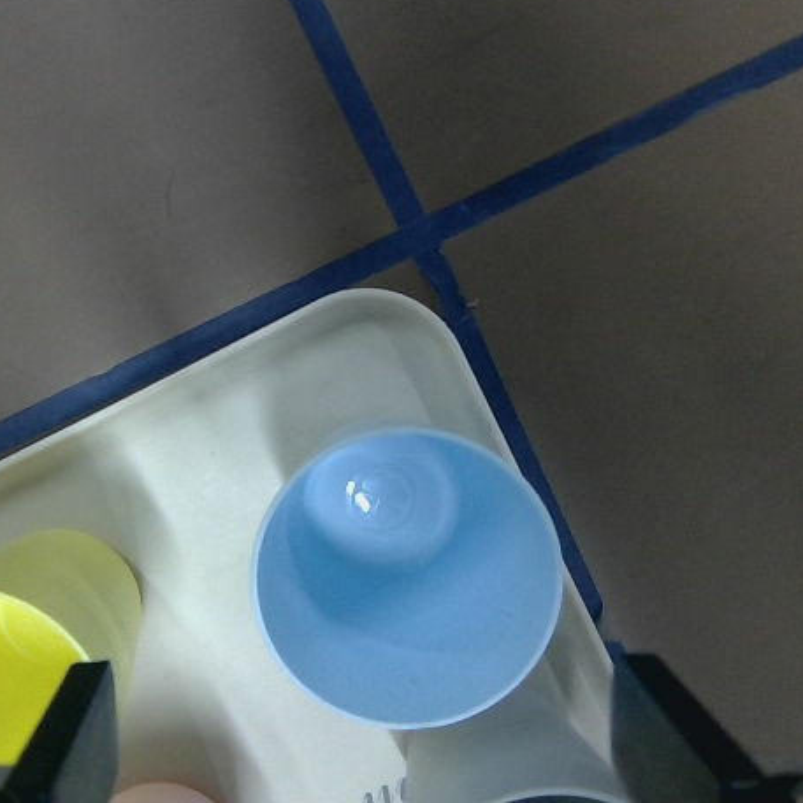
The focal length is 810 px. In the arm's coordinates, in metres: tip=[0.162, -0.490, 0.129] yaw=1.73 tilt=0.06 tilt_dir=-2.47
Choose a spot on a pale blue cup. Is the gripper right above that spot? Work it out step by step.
Pale blue cup: at (408, 578)
Where the gripper would land: (343, 530)
Offset right in the image ≈ 0.022 m
Offset up in the image ≈ -0.016 m
Image right, in the arm's axes = (cos(yaw), sin(yaw)) = (cos(1.73), sin(1.73)) = (-0.159, 0.987)
Image up, in the arm's axes = (-sin(yaw), cos(yaw)) = (-0.987, -0.159)
Move = offset right × image right + offset up × image up = 0.022 × (-0.159, 0.987) + (-0.016) × (-0.987, -0.159) = (0.012, 0.024) m
New position = tip + move = (0.162, -0.490) + (0.012, 0.024) = (0.174, -0.466) m
Length of the move = √(0.012² + 0.024²) = 0.027 m
Lined up (within 0.02 m)? 0.027 ≥ 0.02, so no
